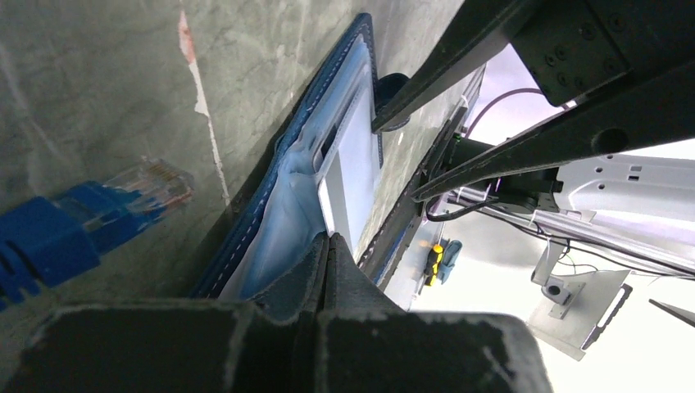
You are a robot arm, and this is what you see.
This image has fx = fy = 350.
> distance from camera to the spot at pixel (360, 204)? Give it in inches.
~6.5 inches
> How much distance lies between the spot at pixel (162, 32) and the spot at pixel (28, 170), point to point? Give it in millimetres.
~35 millimetres
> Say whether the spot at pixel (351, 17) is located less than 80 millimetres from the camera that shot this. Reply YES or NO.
NO
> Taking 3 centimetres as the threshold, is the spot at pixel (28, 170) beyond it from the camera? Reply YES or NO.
YES
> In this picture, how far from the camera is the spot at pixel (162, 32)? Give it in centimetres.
~7.1 centimetres
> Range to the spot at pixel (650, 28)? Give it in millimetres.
~105 millimetres
